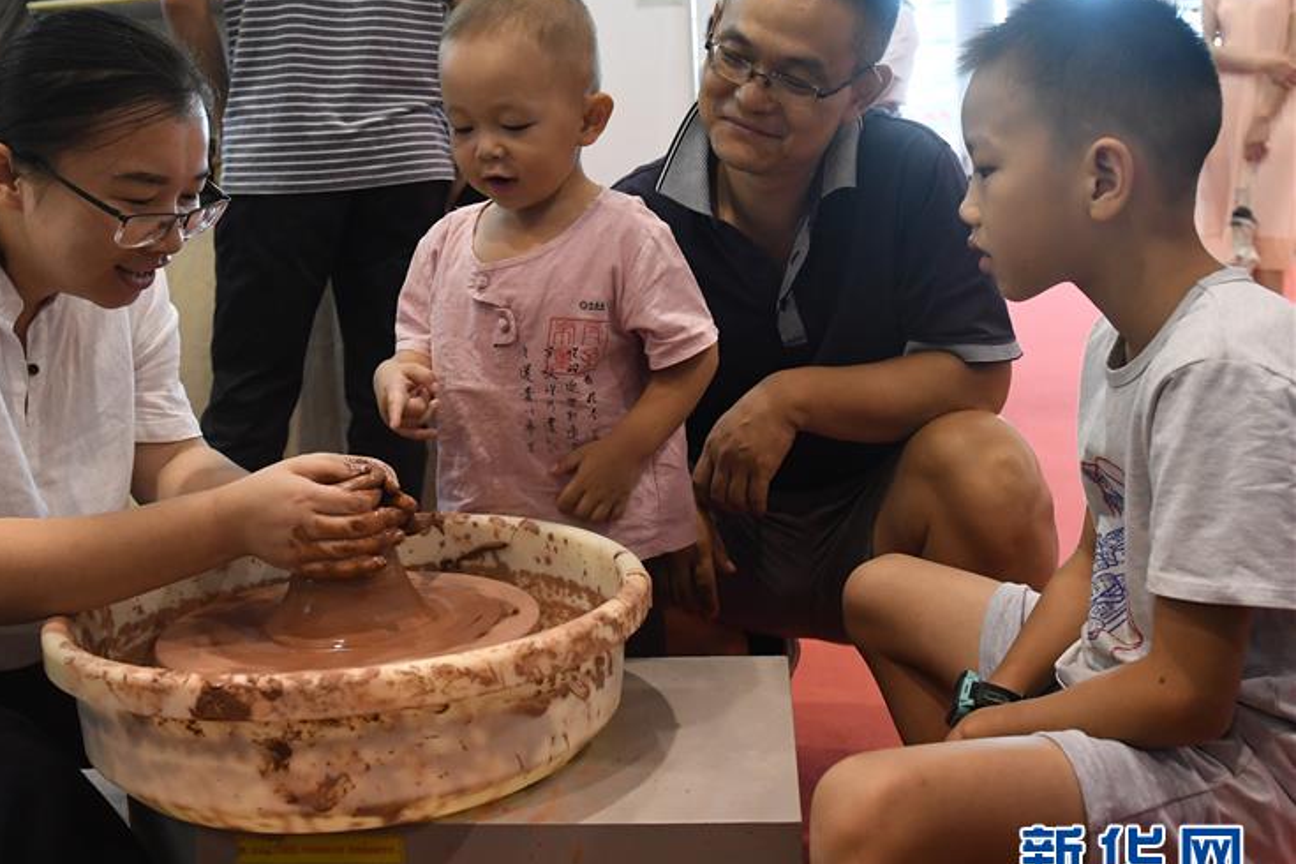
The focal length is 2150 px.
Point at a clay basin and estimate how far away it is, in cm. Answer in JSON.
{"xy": [360, 709], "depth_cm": 148.6}
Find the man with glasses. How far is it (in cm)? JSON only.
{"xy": [831, 314], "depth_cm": 218.4}
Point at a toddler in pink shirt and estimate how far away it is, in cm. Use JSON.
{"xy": [545, 295], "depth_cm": 205.9}
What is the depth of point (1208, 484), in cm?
154.1
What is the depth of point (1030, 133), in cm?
168.9
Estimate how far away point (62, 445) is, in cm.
186.3
